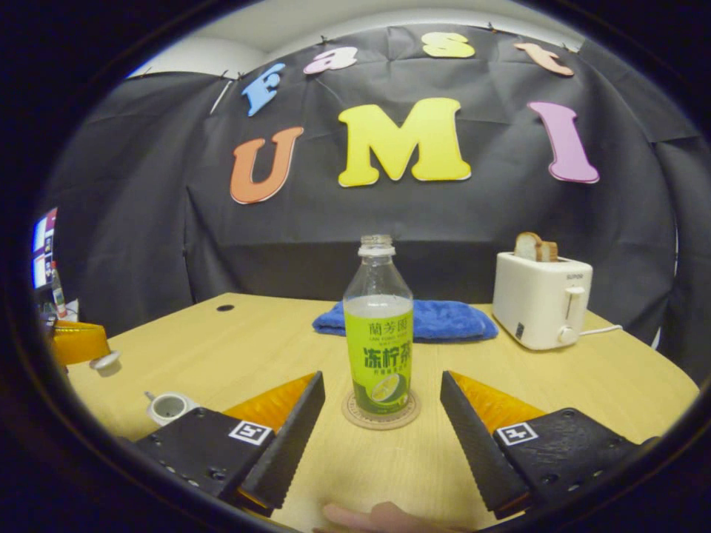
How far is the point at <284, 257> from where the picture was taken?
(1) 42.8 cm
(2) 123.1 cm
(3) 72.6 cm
3
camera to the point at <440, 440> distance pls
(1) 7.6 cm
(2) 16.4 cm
2
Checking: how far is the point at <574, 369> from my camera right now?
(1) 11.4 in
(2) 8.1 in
2
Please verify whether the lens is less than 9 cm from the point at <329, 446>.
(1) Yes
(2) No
2
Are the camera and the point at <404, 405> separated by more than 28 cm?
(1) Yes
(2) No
2
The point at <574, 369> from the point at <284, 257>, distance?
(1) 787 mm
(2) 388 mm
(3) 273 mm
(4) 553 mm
1
